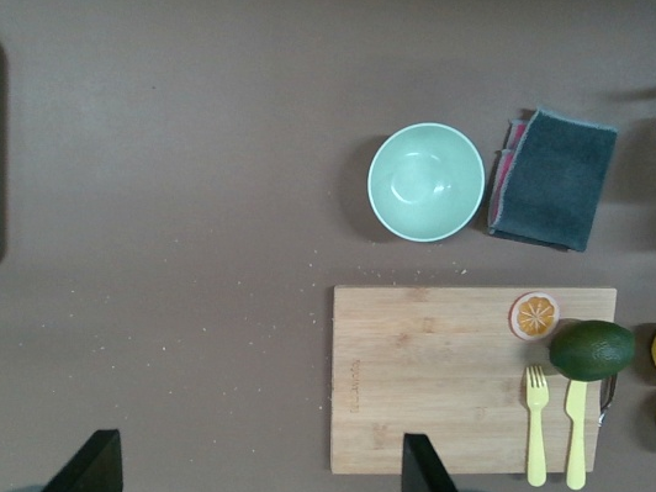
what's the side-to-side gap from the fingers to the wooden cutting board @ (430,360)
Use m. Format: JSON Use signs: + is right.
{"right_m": 0.171}
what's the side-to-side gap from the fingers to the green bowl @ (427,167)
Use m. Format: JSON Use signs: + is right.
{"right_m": 0.154}
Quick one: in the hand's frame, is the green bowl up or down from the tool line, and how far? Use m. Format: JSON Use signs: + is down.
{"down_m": -0.130}
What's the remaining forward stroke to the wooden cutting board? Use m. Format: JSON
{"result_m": 0.386}
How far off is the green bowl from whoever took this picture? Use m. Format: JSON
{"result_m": 0.514}
